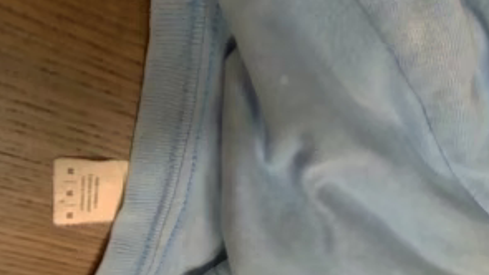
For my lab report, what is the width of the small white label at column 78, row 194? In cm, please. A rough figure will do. around 2 centimeters
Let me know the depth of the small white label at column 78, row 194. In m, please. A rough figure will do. around 0.19 meters
